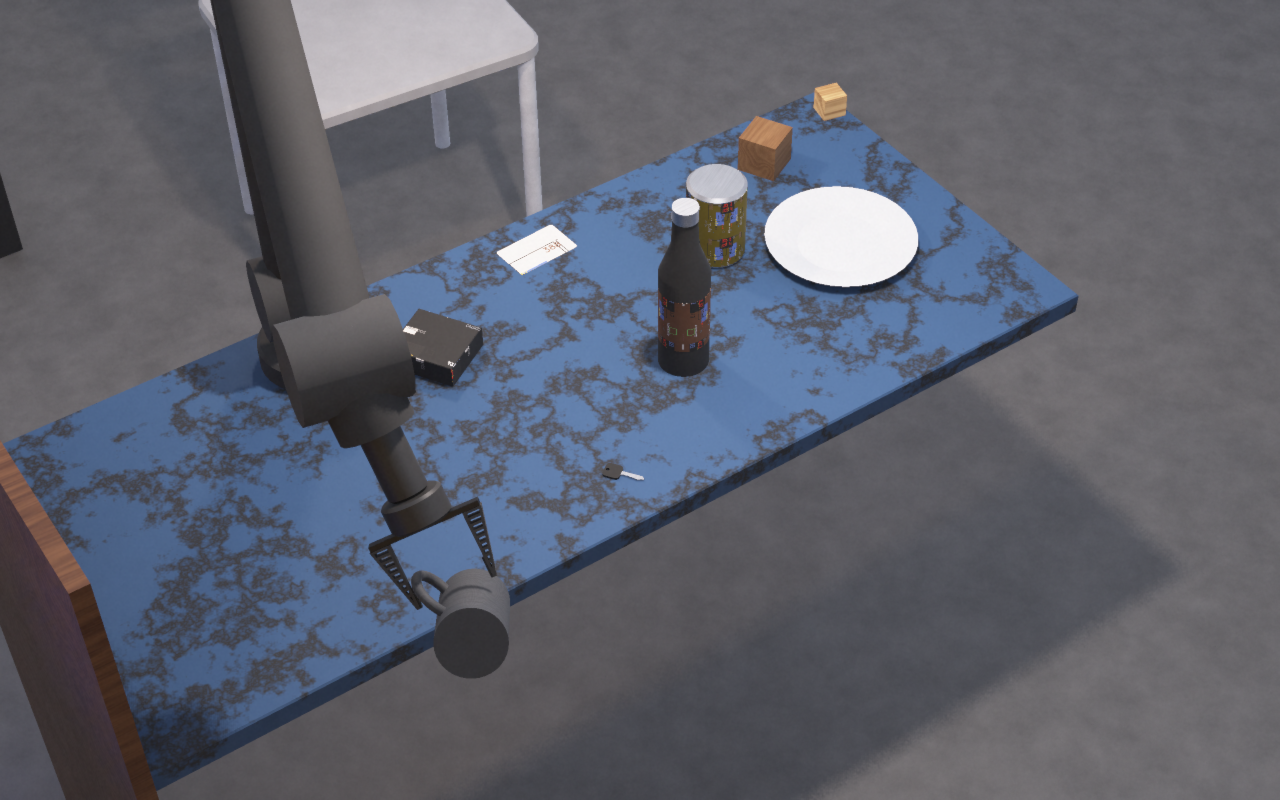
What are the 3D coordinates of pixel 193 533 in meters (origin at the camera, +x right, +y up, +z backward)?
(-0.482, -0.144, -2.139)

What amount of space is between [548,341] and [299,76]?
569 millimetres

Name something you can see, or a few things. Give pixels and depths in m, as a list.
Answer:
- bottle (684,296): 2.215 m
- mug (468,620): 1.792 m

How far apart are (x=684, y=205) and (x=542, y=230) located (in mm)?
368

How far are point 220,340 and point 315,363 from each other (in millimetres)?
1657

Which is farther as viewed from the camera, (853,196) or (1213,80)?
(1213,80)

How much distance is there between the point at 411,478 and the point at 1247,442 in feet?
5.879

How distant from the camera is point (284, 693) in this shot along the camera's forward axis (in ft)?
6.526

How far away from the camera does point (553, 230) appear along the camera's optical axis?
2489 mm

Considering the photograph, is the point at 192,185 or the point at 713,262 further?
the point at 192,185

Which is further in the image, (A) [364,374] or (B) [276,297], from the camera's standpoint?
(B) [276,297]

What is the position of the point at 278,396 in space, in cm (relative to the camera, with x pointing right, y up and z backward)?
(-41.7, 0.4, -228.5)

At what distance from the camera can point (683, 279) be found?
2202 millimetres

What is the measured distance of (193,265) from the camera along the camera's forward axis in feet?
11.370

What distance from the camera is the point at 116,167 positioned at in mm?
3659

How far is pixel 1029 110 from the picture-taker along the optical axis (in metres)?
3.765

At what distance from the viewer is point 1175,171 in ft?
11.921

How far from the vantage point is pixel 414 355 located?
229.0 centimetres
